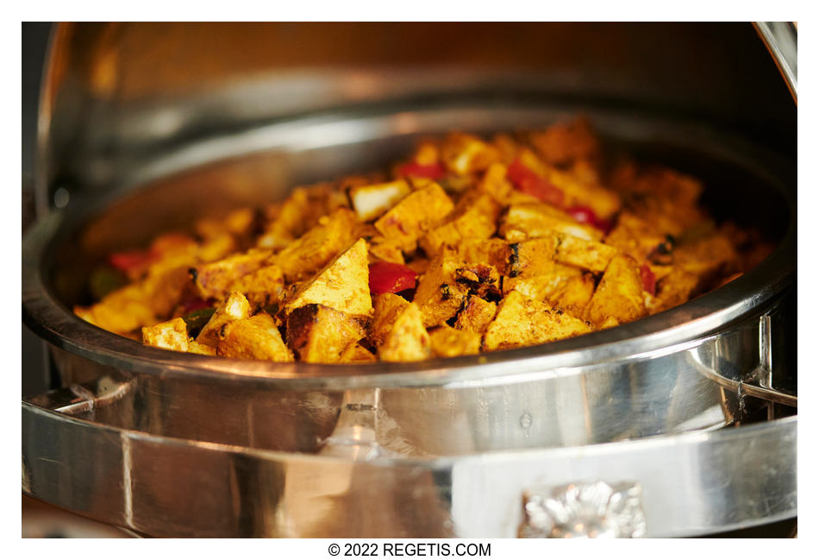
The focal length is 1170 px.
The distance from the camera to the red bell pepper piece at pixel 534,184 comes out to sixty-four centimetres.
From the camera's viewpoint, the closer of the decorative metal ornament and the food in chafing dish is the decorative metal ornament.
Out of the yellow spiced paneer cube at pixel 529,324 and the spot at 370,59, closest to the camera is the yellow spiced paneer cube at pixel 529,324.
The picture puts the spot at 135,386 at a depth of forty-nine centimetres.
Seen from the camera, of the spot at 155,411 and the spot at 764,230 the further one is the spot at 764,230.
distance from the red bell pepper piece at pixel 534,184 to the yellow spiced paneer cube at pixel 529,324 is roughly sixteen centimetres
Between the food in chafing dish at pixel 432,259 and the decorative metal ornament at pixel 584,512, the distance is fifteen centimetres.
